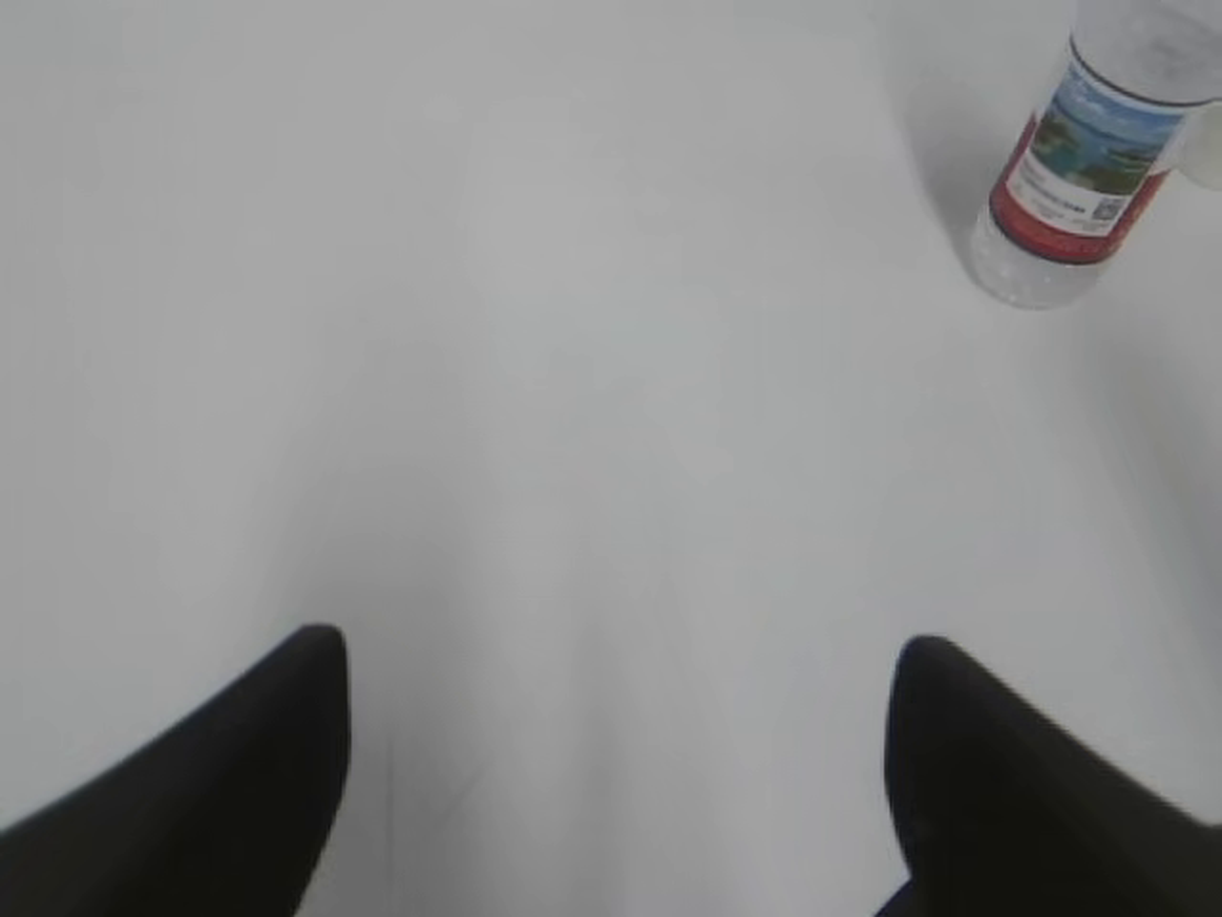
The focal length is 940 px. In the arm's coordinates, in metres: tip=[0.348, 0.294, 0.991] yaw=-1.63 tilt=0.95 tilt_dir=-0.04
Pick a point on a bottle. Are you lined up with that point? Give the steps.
Bottle: at (1083, 172)
Where the gripper would land if lowered vertically: (635, 898)
Offset right in the image: about 0.183 m
Offset up in the image: about 0.255 m
Image right, in the arm's axes = (cos(yaw), sin(yaw)) = (cos(-1.63), sin(-1.63)) = (-0.059, -0.998)
Image up, in the arm's axes = (-sin(yaw), cos(yaw)) = (0.998, -0.059)
Move = offset right * image right + offset up * image up = 0.183 * (-0.059, -0.998) + 0.255 * (0.998, -0.059) = (0.244, -0.198) m
Target = tip + move = (0.348, 0.294) + (0.244, -0.198) = (0.592, 0.096) m
Length of the move = sqrt(0.244^2 + (-0.198)^2) = 0.314 m
Lined up (within 0.02 m)? 0.314 >= 0.02, so no
